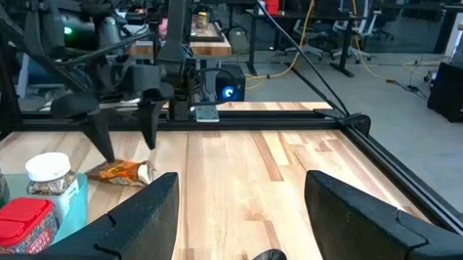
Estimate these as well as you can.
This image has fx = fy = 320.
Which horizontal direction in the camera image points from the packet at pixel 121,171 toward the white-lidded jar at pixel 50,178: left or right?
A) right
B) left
B
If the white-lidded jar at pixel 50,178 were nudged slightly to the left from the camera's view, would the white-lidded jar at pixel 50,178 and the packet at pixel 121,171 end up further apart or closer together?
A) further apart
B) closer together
A
